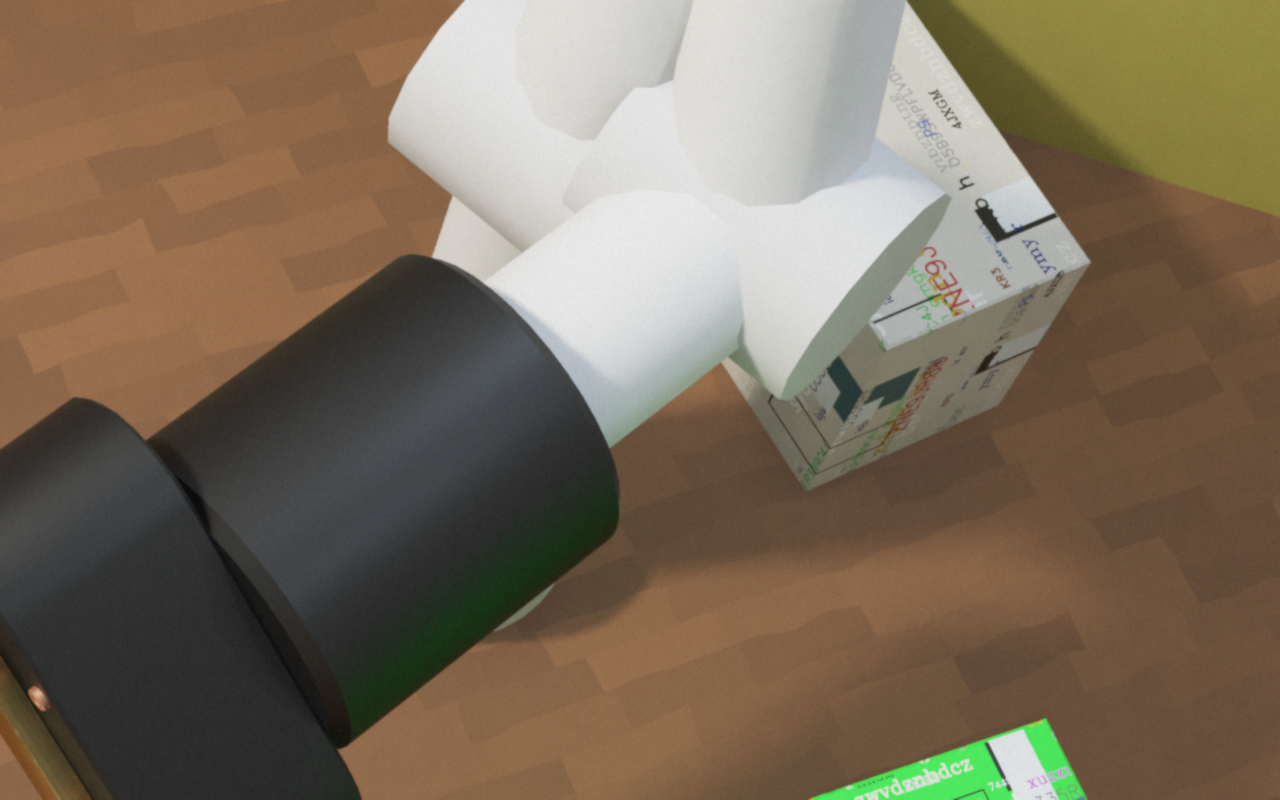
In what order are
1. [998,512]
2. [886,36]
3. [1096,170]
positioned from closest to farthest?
[886,36] → [998,512] → [1096,170]

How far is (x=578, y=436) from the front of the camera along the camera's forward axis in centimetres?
66.7

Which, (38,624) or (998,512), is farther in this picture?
(998,512)

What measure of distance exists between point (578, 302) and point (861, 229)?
0.061 metres

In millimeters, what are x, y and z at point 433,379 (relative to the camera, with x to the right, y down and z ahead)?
(-41, -4, 659)

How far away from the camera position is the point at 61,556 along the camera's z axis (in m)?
0.627

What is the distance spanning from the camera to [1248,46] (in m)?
0.960

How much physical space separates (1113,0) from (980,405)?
0.398 ft

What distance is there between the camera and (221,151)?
0.946 metres

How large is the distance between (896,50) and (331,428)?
1.023ft

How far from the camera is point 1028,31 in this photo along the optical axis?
38.33 inches

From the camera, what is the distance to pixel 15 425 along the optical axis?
0.888 m

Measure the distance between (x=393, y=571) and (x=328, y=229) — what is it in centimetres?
30.5

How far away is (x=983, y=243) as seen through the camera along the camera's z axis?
0.891m

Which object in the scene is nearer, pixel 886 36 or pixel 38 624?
pixel 38 624

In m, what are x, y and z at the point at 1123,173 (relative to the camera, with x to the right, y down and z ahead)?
(0.146, -0.069, 1.017)

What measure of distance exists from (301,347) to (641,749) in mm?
245

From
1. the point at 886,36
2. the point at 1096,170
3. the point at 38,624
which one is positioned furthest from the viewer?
the point at 1096,170

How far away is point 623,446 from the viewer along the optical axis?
3.045 ft

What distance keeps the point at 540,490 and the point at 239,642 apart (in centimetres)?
6.6

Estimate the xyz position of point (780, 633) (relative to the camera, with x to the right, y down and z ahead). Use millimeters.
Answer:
(38, 63, 910)

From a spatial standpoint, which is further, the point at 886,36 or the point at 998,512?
the point at 998,512

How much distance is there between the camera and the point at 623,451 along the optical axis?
0.927 meters
